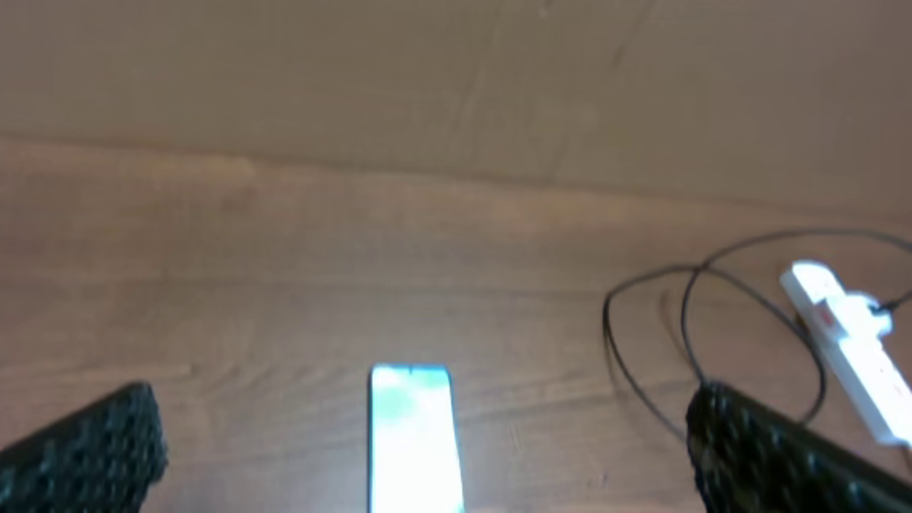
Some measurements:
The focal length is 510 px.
To line the gripper up with the phone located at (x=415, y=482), it should move 6 mm right and 297 mm down.
The range from the camera to the phone is 417 mm.
